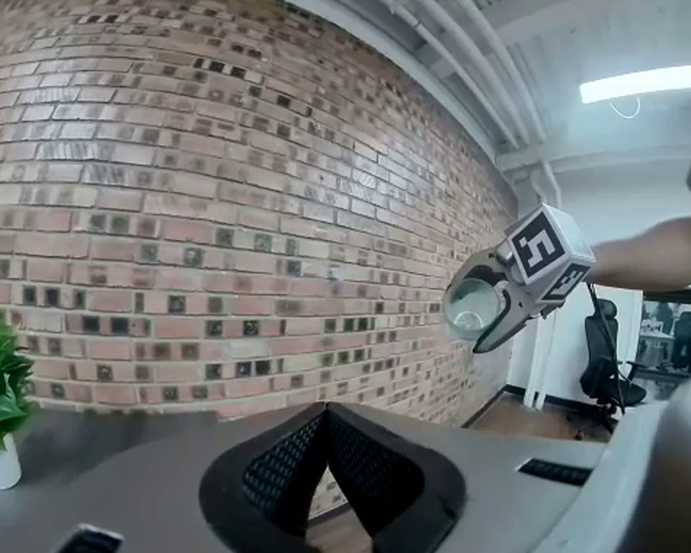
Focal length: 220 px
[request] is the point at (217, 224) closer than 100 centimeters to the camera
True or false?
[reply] True.
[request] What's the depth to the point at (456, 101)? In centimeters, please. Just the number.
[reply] 134.8
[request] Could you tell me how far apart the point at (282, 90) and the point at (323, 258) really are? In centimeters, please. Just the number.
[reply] 58.2
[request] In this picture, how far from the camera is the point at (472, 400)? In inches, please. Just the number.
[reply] 59.8
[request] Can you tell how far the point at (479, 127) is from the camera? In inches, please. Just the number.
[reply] 62.8
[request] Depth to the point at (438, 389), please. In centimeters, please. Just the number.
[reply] 115.4
